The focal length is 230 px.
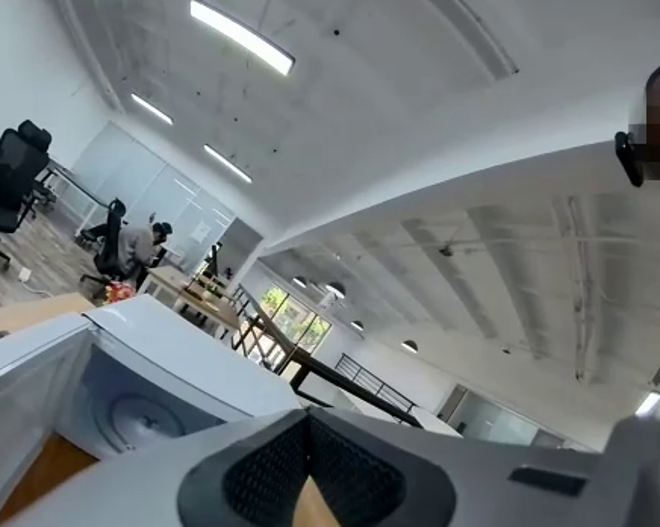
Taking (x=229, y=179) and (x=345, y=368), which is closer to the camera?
(x=229, y=179)

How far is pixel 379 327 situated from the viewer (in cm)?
644.2

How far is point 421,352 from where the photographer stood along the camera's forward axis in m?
5.753

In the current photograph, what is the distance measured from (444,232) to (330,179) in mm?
2074

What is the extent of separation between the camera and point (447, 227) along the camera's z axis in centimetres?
333.5

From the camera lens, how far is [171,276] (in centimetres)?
189.1

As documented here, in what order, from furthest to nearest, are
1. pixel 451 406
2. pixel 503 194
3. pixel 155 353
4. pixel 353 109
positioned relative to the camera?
pixel 451 406 → pixel 353 109 → pixel 503 194 → pixel 155 353

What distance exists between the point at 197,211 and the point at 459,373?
7432 millimetres

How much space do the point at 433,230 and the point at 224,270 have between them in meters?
4.547

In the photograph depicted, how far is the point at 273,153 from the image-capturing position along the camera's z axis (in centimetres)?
428.5

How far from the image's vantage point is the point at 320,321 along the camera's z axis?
20.749ft

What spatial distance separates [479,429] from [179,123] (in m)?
10.401

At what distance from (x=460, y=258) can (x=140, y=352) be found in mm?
4158

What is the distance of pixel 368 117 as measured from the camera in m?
2.604

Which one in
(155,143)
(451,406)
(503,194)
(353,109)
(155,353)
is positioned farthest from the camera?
(451,406)

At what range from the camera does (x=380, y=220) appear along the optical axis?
1.753 meters

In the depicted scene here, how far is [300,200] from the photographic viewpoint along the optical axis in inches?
202.14

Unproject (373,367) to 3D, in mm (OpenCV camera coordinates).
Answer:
(1255, 2863, 5968)

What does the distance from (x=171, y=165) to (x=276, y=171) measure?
2.415m

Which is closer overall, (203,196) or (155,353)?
(155,353)

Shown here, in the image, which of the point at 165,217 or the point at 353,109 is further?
the point at 165,217

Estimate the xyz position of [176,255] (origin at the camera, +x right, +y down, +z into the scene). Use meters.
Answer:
(-3.356, -0.259, 4.387)

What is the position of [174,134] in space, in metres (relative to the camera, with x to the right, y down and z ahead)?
(-3.426, -3.100, 4.267)
